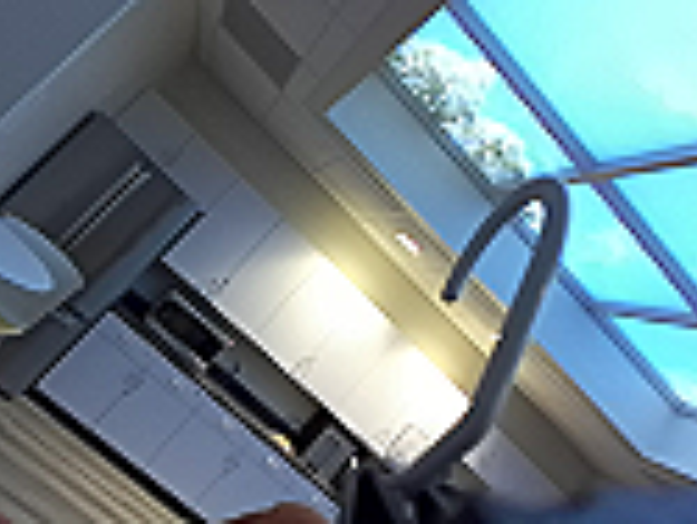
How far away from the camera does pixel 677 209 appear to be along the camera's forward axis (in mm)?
2997

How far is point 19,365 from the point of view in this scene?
3.075 m

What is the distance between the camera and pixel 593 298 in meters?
4.121

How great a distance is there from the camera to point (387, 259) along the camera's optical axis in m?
4.726

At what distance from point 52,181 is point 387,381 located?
318.9cm

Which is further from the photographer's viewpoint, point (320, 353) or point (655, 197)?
point (320, 353)

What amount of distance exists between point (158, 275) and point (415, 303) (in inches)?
92.47

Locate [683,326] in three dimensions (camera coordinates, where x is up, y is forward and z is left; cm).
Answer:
(-44.3, 362.7, -227.6)

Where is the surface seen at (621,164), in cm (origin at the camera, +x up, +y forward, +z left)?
(55.3, 301.5, -154.6)

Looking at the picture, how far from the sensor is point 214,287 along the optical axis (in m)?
4.104

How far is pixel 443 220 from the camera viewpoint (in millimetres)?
3881

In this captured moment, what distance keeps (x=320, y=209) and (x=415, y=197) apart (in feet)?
3.356

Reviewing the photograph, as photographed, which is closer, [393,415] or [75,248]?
[75,248]

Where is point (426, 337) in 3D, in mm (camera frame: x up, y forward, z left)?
(-718, 4828, -733)

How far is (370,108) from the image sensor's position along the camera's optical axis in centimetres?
371.7

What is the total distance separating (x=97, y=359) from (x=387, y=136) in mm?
2779

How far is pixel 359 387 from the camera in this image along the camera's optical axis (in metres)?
4.523

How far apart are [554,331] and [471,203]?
4.047 feet

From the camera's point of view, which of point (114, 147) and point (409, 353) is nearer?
point (114, 147)

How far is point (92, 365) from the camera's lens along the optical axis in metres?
3.654

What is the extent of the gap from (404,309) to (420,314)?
18.3 centimetres
